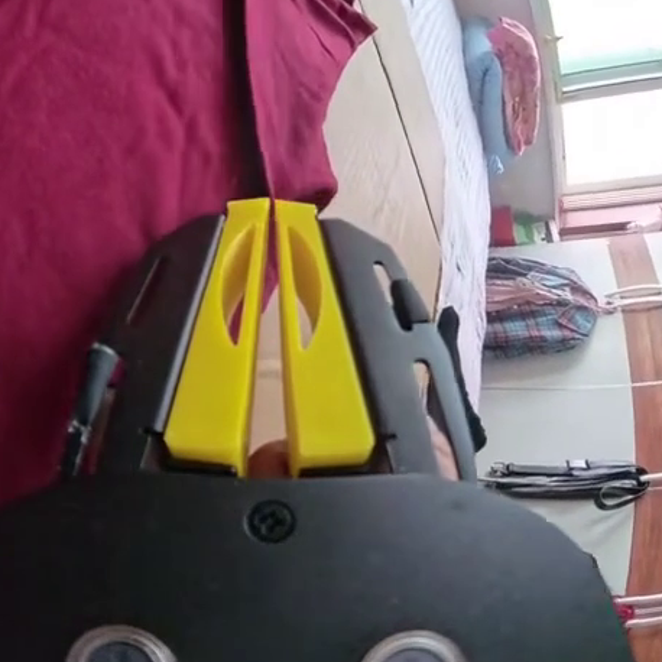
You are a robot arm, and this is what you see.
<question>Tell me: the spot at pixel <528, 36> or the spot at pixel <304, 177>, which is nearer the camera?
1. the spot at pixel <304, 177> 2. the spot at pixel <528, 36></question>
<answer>1</answer>
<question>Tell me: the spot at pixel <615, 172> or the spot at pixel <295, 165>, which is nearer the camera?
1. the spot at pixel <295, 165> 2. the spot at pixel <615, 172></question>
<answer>1</answer>
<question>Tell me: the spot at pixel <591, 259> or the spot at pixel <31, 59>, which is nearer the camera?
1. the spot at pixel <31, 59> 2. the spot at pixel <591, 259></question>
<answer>1</answer>
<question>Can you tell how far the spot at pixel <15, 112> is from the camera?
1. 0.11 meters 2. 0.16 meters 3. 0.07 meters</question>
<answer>2</answer>
